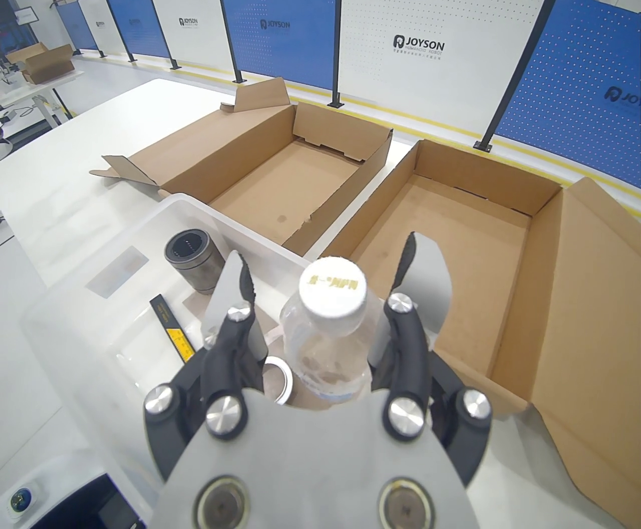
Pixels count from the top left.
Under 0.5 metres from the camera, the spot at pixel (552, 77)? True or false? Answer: false
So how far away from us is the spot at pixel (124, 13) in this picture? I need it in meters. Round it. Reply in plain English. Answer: It's roughly 3.3 metres from the lens.
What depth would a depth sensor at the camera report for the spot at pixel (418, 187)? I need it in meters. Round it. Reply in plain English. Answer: Estimated at 0.4 metres.
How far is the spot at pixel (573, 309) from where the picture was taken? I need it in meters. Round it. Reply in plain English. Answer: 0.2 metres, roughly.
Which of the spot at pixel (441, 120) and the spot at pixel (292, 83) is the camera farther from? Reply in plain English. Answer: The spot at pixel (292, 83) lies farther out.
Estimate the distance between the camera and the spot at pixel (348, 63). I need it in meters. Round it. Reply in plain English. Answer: Approximately 2.0 metres.
